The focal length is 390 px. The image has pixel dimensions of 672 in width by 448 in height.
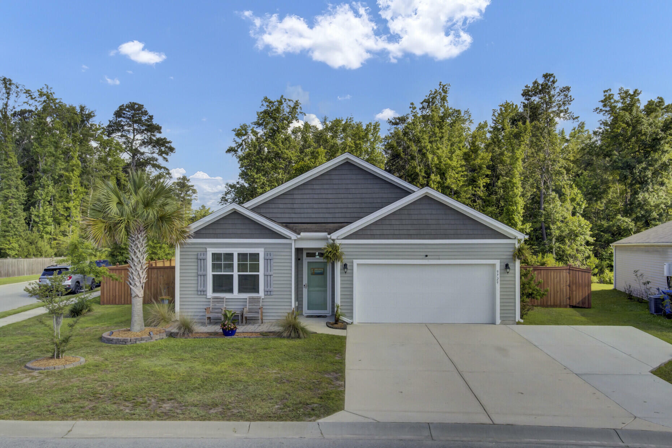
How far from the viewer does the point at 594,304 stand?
1605 cm

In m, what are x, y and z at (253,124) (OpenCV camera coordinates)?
(-6.22, -7.56, 29.55)

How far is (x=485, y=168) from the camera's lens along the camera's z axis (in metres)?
26.9

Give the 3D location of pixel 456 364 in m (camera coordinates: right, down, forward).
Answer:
(2.57, 3.00, 8.34)

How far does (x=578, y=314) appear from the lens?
14.0 meters

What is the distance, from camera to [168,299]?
14289 millimetres

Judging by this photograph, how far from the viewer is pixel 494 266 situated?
12.2 metres

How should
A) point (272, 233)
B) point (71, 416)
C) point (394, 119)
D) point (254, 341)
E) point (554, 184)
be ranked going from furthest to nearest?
point (394, 119)
point (554, 184)
point (272, 233)
point (254, 341)
point (71, 416)

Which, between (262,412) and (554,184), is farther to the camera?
(554,184)

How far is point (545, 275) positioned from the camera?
15.4m

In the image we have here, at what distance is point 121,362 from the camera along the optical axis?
27.4 ft

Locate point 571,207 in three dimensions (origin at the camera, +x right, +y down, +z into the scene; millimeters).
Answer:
(15331, -1072, 25469)

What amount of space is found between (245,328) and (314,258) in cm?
342

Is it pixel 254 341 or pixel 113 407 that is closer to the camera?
pixel 113 407

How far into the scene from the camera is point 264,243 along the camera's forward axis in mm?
12469

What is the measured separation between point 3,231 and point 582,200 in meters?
44.1

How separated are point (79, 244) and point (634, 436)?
1656 centimetres

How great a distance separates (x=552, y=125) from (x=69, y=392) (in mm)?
32809

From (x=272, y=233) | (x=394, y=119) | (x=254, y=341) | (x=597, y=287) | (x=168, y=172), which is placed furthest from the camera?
(x=168, y=172)

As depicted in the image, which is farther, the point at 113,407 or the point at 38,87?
the point at 38,87

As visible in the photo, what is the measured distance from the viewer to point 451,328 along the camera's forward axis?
38.3ft

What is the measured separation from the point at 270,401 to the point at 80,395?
3213 millimetres

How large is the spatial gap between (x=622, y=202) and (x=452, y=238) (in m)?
27.8
